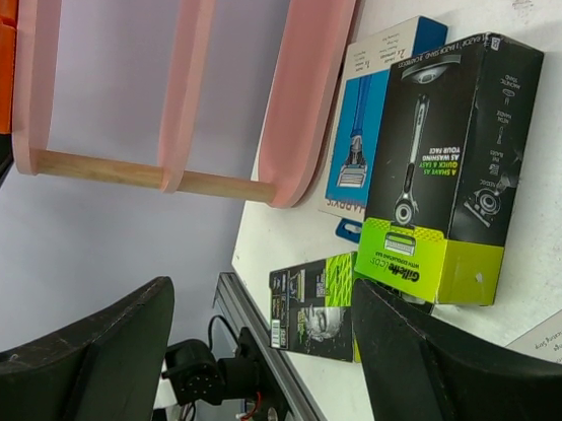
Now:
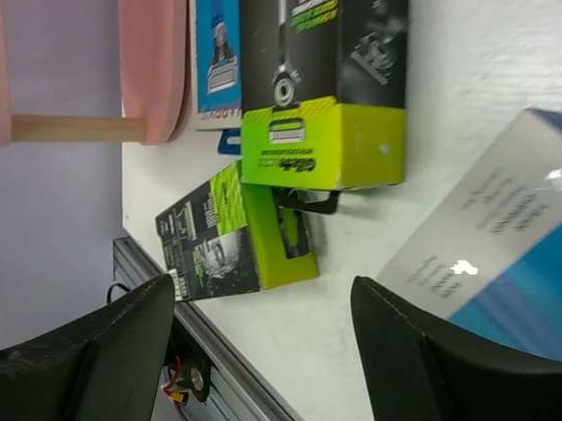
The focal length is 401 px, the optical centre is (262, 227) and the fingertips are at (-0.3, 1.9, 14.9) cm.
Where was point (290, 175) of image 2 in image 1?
[396, 278]
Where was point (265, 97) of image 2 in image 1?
[387, 212]
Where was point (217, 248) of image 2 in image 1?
[321, 315]
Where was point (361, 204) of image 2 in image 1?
[453, 312]
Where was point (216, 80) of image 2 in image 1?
[346, 178]
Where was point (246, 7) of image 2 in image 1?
[384, 140]
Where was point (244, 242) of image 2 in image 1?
[347, 319]
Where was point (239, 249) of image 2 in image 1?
[341, 323]
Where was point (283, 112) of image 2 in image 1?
[400, 228]
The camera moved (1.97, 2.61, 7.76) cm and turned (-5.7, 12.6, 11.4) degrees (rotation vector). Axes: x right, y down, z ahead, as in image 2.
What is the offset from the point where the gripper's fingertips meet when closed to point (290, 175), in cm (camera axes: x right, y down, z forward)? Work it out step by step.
Match in image 1: (396, 278)
Lens distortion: small
Without the rotation = (396, 278) rotated by (5.7, -12.6, -11.4) degrees = (306, 219)
Shift in y = 219 − 175 = 44 px
Pixels from centre = 219 − 227 = -8 px
Depth = (focal length × move down − pixels from centre × move ahead) ÷ shift = (401 × 2.61 − (-8) × 7.76) ÷ 44 = (1046.61 − (-62.08)) ÷ 44 = 1108.69 ÷ 44 = 25.2 cm
Right of the camera = (x − centre x) × depth ÷ focal length = (290 − 262) × 25.2 ÷ 401 = 1.8 cm
Down from the camera = (y − centre y) × depth ÷ focal length = (175 − 227) × 25.2 ÷ 401 = -3.3 cm
Offset = (right, down, depth) − fingertips = (1.8, -3.3, 25.2) − (-0.3, 1.9, 14.9) = (2.1, -5.2, 10.3) cm
If I closed now, would that point be between the fingertips? no
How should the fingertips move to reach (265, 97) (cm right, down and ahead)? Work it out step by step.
Match in image 1: (387, 212)
Lens distortion: small
Without the rotation = (387, 212) rotated by (5.7, -12.6, -11.4) degrees = (287, 158)
Shift in y = 158 − 97 = 61 px
Pixels from centre = 158 − 227 = -69 px
Depth = (focal length × move down − pixels from centre × move ahead) ÷ shift = (401 × 2.61 − (-69) × 7.76) ÷ 61 = (1046.61 − (-535.44)) ÷ 61 = 1582.05 ÷ 61 = 25.9 cm
Right of the camera = (x − centre x) × depth ÷ focal length = (265 − 262) × 25.9 ÷ 401 = 0.2 cm
Down from the camera = (y − centre y) × depth ÷ focal length = (97 − 227) × 25.9 ÷ 401 = -8.4 cm
Offset = (right, down, depth) − fingertips = (0.2, -8.4, 25.9) − (-0.3, 1.9, 14.9) = (0.5, -10.3, 11.0) cm
If I closed now, would that point be between the fingertips? no
